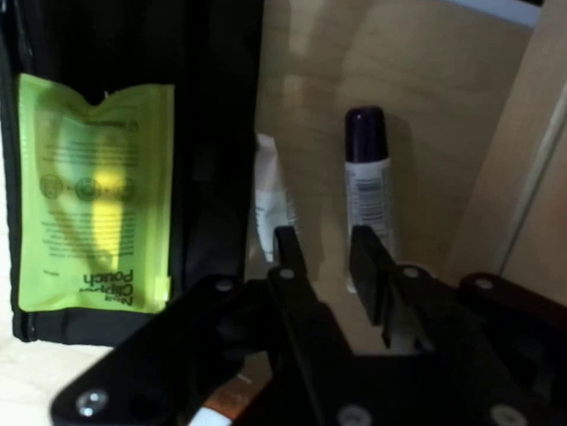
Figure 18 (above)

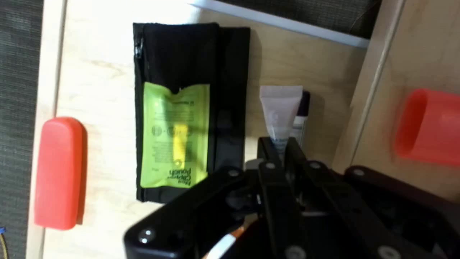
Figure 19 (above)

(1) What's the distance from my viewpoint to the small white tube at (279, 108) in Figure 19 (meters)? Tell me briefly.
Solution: The depth is 0.164 metres.
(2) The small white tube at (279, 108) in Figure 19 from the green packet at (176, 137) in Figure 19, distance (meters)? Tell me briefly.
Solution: Around 0.110 metres.
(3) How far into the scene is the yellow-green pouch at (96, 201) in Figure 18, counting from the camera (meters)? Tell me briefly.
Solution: I'd estimate 0.173 metres.
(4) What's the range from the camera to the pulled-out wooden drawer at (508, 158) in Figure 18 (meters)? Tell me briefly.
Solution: 0.133 metres.
